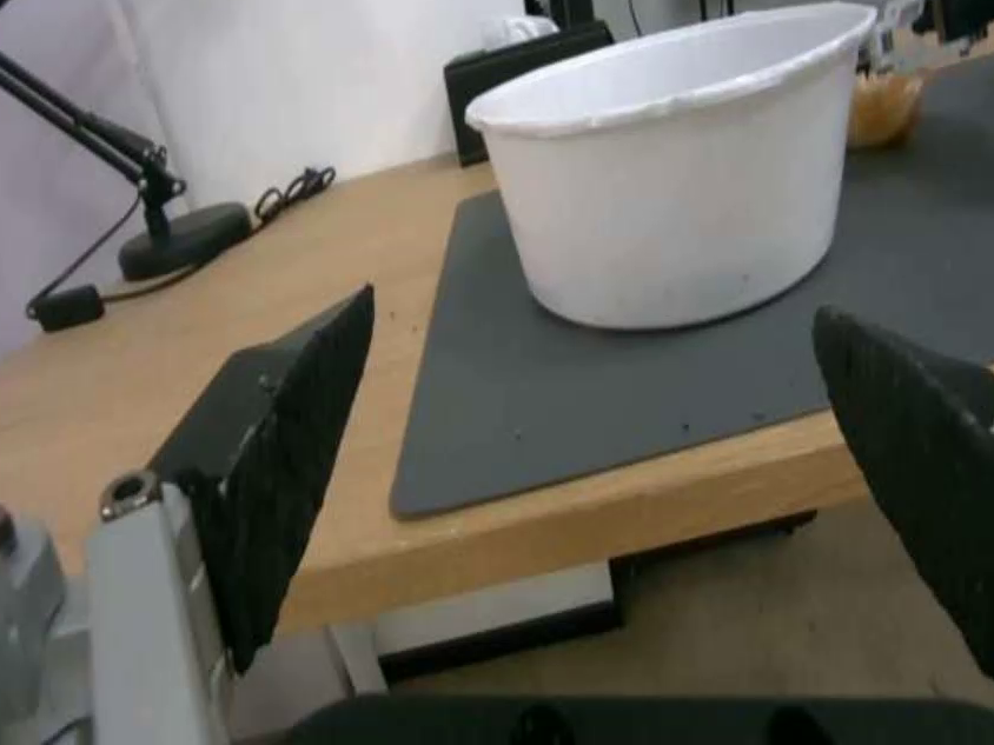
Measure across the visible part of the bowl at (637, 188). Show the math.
Physical size: about 18.0 cm
Edge pixels: (509, 220), (847, 136)
Size in the image = sqrt((847 - 509)^2 + (220 - 136)^2) = 348 px
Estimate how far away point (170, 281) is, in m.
0.595
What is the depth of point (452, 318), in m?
0.374
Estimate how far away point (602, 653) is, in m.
1.157
